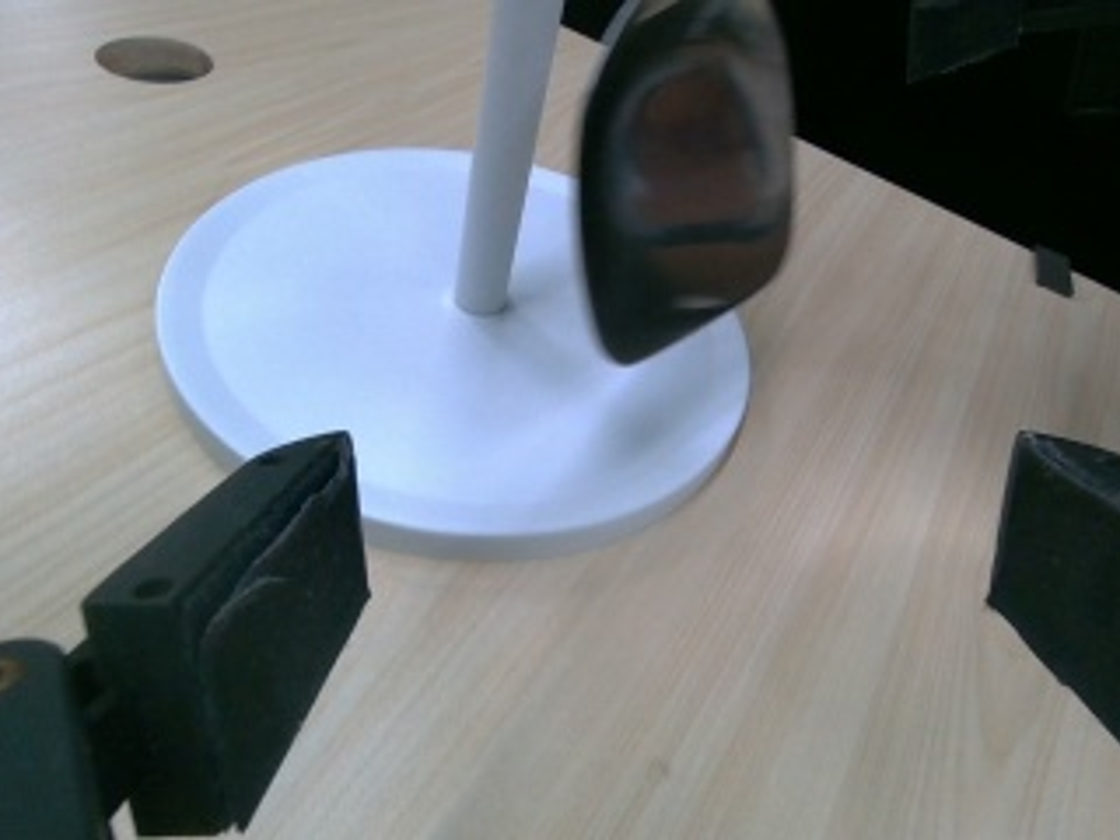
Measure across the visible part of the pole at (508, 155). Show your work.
True size ≈ 1.8 cm
Opposite edges: (474, 150), (532, 160)
Size in the image = √((532 - 474)² + (160 - 150)²) = 59 px
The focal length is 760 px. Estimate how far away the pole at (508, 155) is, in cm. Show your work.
Distance from the camera = focal length × true size / size in the image = 760 × 1.8 / 59 = 23.2 cm
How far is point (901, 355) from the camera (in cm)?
33.6
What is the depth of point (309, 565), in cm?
8.1
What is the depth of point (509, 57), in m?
0.21
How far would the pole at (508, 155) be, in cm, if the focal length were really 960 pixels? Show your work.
Distance from the camera = focal length × true size / size in the image = 960 × 1.8 / 59 = 29.3 cm
